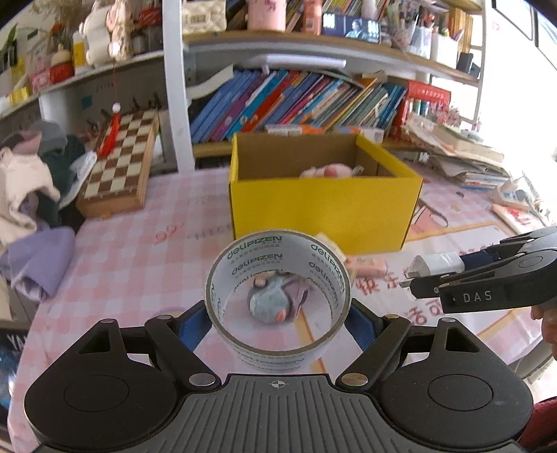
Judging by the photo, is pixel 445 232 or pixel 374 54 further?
pixel 374 54

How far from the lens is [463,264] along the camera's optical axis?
201 mm

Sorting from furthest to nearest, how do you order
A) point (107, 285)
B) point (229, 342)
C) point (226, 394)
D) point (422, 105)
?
1. point (422, 105)
2. point (107, 285)
3. point (229, 342)
4. point (226, 394)

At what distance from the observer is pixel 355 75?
677mm

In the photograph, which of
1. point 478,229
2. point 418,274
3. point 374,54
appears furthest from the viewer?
point 374,54

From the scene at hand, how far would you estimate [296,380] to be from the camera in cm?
6.0

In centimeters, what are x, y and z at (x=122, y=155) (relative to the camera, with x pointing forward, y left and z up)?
(44.9, 32.6, 17.7)

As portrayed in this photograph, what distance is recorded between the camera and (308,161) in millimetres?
469

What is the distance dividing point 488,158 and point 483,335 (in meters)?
0.548

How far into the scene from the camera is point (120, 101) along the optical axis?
651mm

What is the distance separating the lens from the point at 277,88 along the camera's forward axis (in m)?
0.585

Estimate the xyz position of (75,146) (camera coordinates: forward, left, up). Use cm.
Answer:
(45.7, 49.9, 23.0)

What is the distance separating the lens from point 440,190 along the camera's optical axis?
0.543 m

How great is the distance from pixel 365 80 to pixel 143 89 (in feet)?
2.263

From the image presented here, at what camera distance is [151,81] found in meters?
0.644

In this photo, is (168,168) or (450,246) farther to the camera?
(168,168)

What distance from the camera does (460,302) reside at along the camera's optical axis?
0.129 metres

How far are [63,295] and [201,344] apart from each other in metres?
0.230

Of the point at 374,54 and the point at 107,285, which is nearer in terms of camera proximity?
the point at 107,285

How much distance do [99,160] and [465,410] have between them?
62.5cm

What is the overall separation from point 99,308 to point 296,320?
0.802 ft

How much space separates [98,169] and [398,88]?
837 millimetres

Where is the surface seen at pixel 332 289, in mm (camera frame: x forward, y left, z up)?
(154, -32, -29)
